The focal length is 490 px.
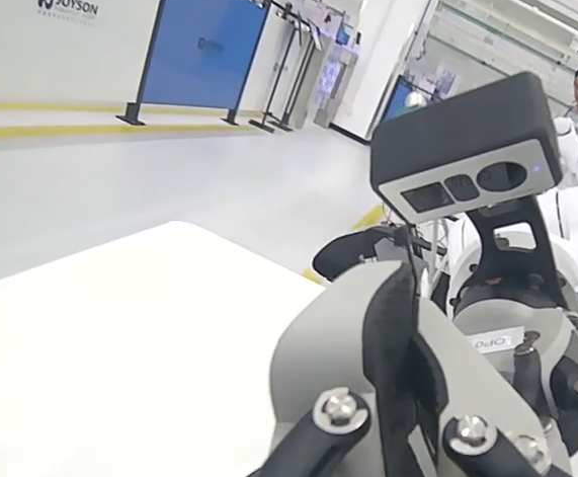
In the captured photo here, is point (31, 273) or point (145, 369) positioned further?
point (31, 273)

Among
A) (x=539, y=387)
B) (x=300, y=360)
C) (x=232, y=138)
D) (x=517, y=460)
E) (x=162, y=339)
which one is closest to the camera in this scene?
(x=517, y=460)

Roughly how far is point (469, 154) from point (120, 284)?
0.507 m

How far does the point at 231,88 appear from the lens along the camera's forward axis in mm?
4407

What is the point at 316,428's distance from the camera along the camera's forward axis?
84mm

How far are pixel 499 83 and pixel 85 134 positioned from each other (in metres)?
3.166

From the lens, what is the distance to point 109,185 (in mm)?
2535

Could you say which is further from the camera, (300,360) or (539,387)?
(539,387)

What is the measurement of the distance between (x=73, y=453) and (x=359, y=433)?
348 millimetres

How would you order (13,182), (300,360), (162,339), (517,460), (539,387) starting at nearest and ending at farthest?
1. (517,460)
2. (300,360)
3. (539,387)
4. (162,339)
5. (13,182)

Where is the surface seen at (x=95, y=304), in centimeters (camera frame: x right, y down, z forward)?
(-19.5, 6.8, 54.1)

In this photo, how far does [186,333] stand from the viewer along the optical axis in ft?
1.785

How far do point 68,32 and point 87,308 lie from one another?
107.60 inches

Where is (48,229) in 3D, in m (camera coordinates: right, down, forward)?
(-0.858, -0.026, 1.981)

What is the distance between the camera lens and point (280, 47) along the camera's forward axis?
4.779m

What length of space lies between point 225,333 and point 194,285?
4.07 inches

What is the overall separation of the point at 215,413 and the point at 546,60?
6147 mm

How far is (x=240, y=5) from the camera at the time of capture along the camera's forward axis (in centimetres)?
405.8

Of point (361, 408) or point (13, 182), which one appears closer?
point (361, 408)

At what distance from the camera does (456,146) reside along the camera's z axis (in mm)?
158

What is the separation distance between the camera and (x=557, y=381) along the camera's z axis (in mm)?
154

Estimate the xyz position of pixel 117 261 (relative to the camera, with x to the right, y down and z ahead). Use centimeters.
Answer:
(-20.0, 2.9, 63.3)

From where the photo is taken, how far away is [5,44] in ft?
8.525
